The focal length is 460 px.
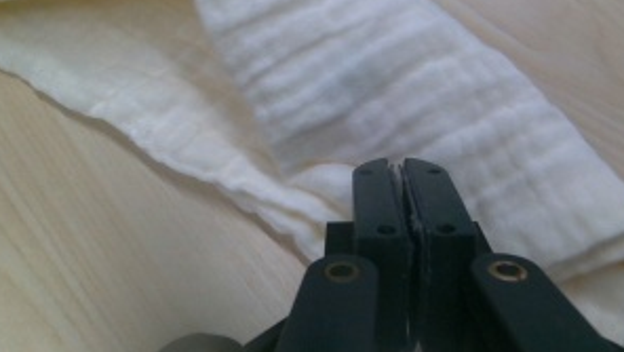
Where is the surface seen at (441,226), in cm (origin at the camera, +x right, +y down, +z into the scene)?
(2.2, 0.8, 7.5)

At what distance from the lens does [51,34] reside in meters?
0.167

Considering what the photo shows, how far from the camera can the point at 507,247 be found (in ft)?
0.298

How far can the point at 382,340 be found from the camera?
7.7 centimetres

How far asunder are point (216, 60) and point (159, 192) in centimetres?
4.2

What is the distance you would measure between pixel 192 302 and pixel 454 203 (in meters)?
0.069

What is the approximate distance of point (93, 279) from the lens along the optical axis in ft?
0.398

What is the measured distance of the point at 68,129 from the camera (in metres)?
0.146

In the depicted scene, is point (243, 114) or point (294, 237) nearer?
point (294, 237)

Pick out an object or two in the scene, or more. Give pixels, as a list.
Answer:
- creased band (374, 76)

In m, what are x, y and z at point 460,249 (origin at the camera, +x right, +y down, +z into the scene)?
(0.024, 0.012, 0.072)

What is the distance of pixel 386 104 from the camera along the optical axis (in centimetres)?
11.4

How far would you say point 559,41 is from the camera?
5.30 inches

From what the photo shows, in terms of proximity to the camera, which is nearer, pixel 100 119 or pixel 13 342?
pixel 13 342

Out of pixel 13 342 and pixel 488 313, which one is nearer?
pixel 488 313

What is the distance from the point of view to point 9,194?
138 millimetres

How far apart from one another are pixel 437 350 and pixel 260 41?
0.093m

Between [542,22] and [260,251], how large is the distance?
112mm
